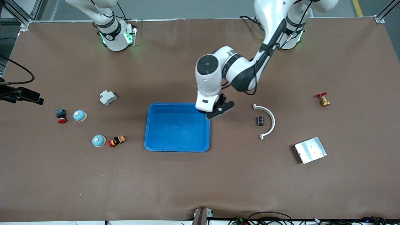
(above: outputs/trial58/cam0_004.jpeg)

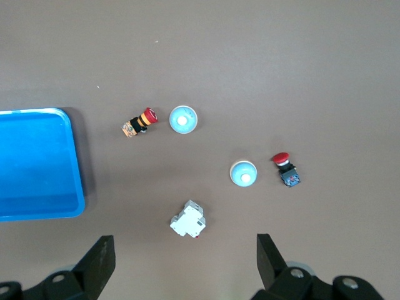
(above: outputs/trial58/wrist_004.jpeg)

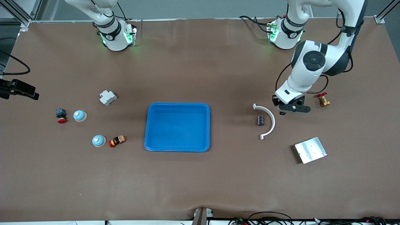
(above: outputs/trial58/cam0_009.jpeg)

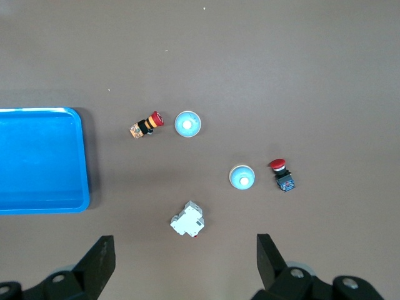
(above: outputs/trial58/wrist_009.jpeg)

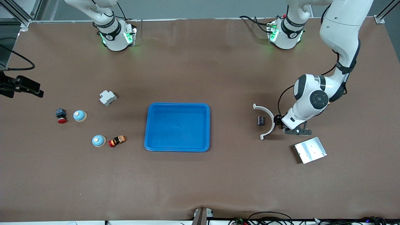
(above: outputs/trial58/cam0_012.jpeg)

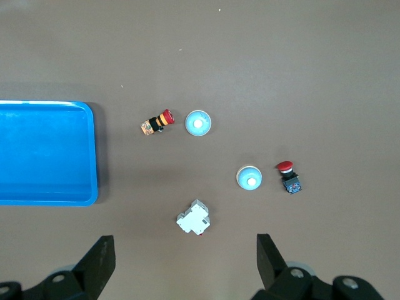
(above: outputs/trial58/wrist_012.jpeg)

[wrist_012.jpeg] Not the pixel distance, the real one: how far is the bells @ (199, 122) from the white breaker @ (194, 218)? Close to 24.1 cm.
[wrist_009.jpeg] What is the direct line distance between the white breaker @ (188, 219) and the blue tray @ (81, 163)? The distance is about 29.2 cm.
